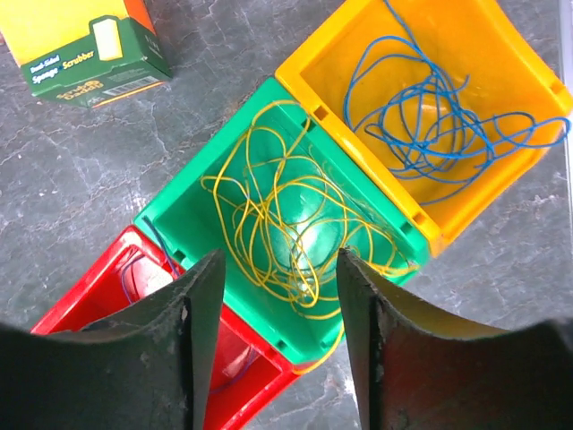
fingertips → the sponge box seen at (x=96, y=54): 16.3 cm
forward reach from fingertips to the yellow bin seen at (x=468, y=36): 14.7 cm
lateral gap from the jaws to the yellow bin: 12.2 cm to the right
